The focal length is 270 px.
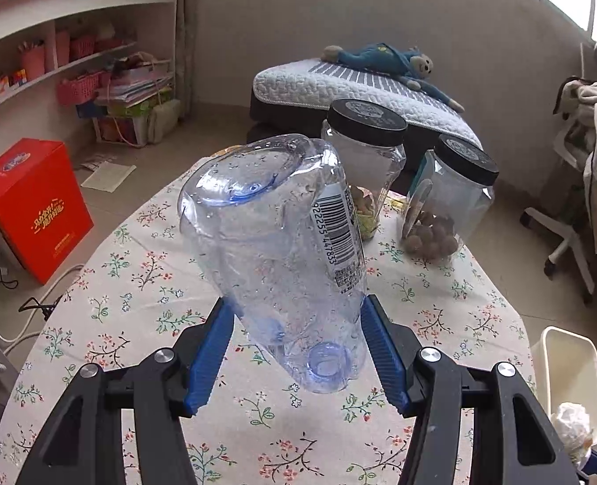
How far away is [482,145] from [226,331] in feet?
4.423

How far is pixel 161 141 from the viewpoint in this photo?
101.1 cm

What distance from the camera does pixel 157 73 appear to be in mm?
850

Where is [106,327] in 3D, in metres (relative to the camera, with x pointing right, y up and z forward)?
(-0.200, -0.091, 0.224)

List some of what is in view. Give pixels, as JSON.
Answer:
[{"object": "red box", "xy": [33, 207]}, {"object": "empty clear plastic bottle", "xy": [276, 247]}]

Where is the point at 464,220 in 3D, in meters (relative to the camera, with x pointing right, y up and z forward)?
(0.213, 0.027, 0.303)

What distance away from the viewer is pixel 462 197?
0.280 m

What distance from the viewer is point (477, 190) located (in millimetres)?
268

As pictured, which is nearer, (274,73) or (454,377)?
(454,377)

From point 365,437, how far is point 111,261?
0.339 metres

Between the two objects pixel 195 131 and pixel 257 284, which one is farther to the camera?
pixel 195 131

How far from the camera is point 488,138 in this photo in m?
0.965

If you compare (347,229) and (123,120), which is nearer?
(347,229)

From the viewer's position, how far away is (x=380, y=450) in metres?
0.183

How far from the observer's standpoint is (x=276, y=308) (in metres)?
0.096

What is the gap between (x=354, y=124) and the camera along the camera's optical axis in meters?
0.251

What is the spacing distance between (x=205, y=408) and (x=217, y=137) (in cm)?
107.8

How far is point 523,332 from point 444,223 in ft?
0.698
